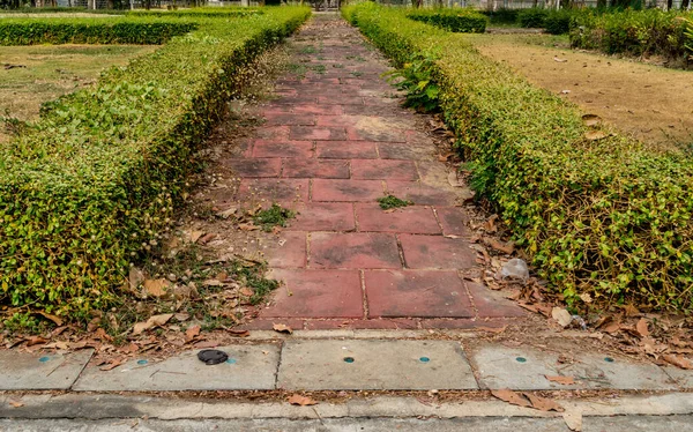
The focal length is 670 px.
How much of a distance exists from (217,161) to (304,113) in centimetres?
218

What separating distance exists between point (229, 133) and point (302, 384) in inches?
184

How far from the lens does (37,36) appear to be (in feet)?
63.2

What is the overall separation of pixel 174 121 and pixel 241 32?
6737 mm

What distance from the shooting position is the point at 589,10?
72.6ft

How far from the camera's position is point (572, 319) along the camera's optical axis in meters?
3.82

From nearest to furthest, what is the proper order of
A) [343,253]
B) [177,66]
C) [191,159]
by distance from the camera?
[343,253] → [191,159] → [177,66]

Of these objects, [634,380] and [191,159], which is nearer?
[634,380]

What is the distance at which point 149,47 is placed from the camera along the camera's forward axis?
60.9 ft

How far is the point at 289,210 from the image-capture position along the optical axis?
532 cm

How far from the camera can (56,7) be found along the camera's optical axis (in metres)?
39.8

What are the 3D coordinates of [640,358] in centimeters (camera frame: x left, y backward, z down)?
(-151, -345, 73)

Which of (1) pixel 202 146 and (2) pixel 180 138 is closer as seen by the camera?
(2) pixel 180 138

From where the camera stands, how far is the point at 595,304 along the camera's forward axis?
3861 mm

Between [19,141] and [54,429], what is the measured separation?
7.52ft

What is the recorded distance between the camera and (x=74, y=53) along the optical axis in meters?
16.6

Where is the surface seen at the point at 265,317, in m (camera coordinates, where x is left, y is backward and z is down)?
(0.46, -3.81, 0.57)

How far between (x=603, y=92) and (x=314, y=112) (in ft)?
16.2

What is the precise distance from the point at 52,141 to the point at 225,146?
2575 millimetres

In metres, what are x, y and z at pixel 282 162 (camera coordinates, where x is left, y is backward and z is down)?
(0.62, -6.52, -0.52)

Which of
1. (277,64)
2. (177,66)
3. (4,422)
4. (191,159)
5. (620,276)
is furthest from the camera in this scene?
(277,64)

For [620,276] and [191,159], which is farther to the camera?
[191,159]

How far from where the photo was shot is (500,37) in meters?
21.9
